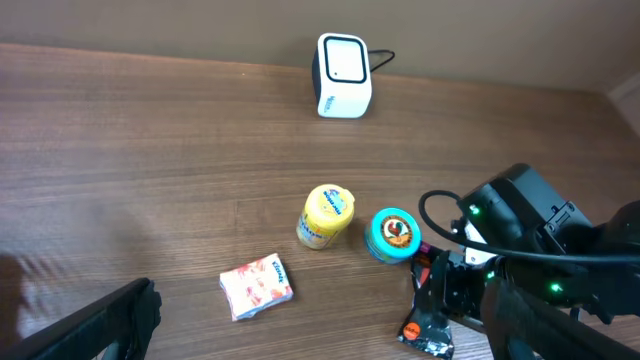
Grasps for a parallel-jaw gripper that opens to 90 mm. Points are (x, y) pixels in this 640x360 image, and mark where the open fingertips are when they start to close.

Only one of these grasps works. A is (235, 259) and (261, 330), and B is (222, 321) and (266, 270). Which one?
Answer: A

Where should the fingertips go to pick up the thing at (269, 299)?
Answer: [[244, 261], [267, 319]]

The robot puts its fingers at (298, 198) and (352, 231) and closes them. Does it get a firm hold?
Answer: Yes

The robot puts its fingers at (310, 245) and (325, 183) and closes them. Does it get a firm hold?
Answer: Yes

